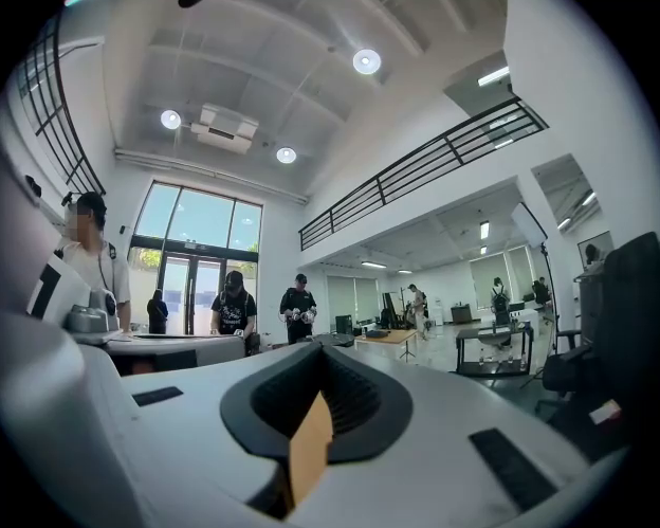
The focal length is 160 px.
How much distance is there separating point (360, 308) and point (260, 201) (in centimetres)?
408.7

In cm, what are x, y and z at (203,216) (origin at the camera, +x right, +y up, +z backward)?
(-272.5, 103.3, -283.7)

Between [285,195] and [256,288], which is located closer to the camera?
[256,288]

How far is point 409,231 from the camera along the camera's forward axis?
2429 millimetres

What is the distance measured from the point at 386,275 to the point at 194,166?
20.662 feet

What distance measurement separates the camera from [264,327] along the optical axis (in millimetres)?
2973

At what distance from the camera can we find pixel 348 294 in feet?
15.209

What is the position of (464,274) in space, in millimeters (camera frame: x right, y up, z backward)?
(4285, -335, -4215)

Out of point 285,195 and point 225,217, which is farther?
point 285,195

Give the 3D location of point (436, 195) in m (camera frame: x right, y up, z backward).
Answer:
(1.204, 0.778, -1.540)

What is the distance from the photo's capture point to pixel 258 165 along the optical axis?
3.369 metres

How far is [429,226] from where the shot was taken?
2.286 m

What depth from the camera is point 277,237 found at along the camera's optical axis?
360.4 centimetres

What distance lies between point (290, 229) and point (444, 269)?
5.000 metres

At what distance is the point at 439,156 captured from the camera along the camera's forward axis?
1571 millimetres

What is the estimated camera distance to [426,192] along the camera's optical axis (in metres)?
1.622

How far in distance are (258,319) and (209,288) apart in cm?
115.1

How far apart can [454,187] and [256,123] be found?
3.266m

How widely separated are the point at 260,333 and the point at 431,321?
17.244 feet

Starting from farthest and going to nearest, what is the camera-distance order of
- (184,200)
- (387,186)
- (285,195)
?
(285,195) > (184,200) > (387,186)

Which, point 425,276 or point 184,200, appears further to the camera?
point 425,276

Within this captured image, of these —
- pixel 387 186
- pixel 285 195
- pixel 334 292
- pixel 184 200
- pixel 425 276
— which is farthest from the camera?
pixel 425 276

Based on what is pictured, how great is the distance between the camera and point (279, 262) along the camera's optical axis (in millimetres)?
3501
